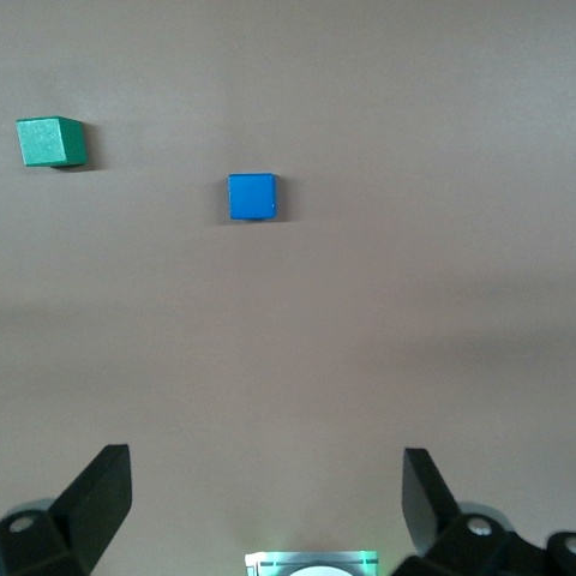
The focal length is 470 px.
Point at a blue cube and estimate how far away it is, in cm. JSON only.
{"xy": [250, 191], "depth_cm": 50.9}
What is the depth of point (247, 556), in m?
0.667
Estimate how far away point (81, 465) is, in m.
0.639
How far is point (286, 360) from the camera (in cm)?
60.1
